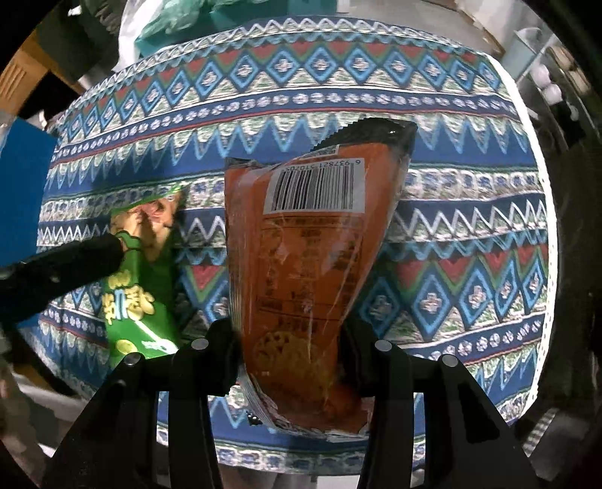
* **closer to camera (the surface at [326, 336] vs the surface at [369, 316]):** The surface at [326, 336]
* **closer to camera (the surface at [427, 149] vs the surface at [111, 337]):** The surface at [111, 337]
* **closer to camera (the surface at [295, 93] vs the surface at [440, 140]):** The surface at [440, 140]
